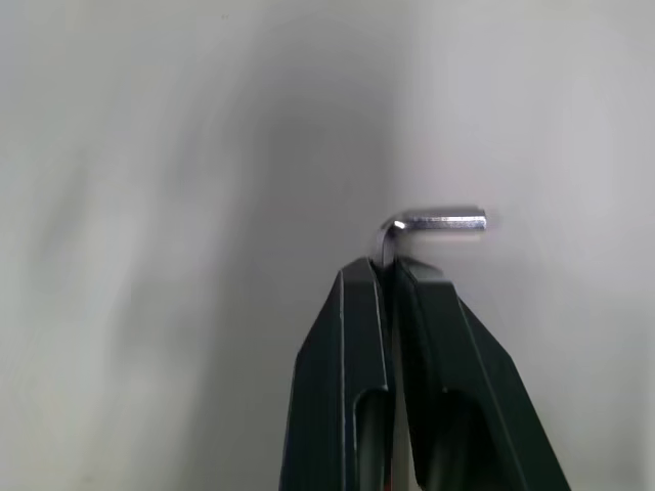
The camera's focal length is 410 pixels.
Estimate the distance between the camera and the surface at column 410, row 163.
0.109 metres
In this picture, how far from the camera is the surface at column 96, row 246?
0.116 metres
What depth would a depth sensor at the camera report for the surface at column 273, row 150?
0.118 metres
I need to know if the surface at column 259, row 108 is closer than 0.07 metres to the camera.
no
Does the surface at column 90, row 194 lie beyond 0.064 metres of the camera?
yes
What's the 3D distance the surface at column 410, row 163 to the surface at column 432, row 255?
0.026 metres
